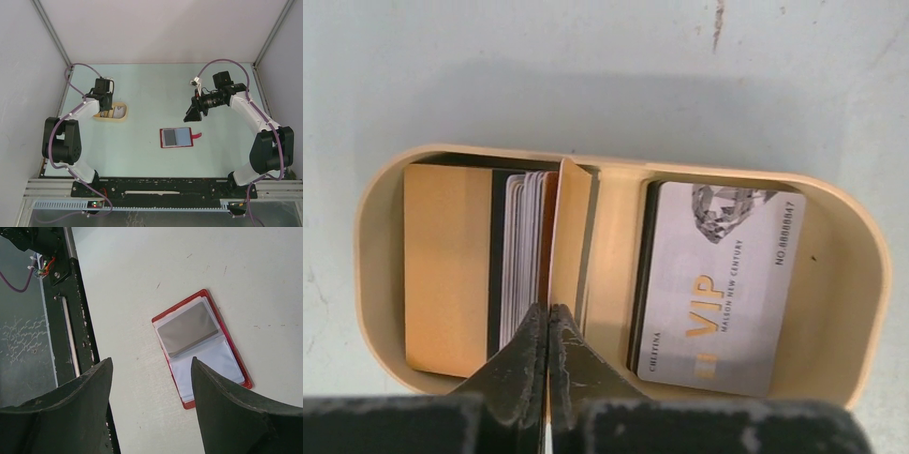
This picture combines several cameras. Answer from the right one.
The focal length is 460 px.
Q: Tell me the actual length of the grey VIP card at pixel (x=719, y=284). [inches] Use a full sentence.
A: The longest measurement of the grey VIP card at pixel (x=719, y=284) is around 3.1 inches.
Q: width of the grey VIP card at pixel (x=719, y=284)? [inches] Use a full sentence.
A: The width of the grey VIP card at pixel (x=719, y=284) is 2.1 inches.
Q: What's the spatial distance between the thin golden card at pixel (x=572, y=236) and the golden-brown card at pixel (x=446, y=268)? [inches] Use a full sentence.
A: Between the thin golden card at pixel (x=572, y=236) and the golden-brown card at pixel (x=446, y=268), the distance is 2.0 inches.
